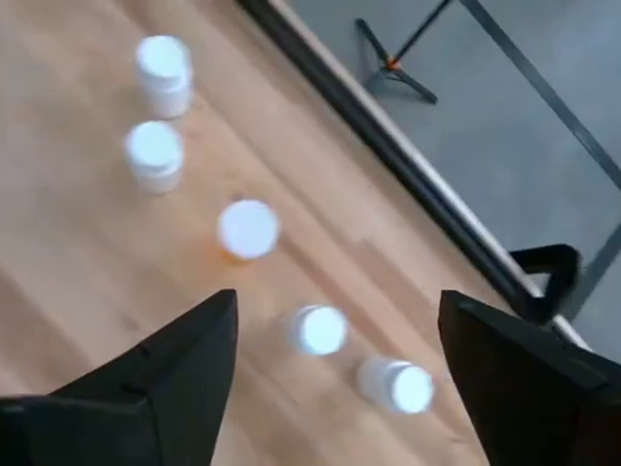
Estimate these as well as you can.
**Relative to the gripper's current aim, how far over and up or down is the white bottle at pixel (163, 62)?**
120 millimeters left / 66 millimeters up.

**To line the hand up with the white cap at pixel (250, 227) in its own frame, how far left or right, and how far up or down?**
53 millimeters left / 53 millimeters down.

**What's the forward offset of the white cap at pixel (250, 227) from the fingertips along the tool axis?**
About 208 millimeters.

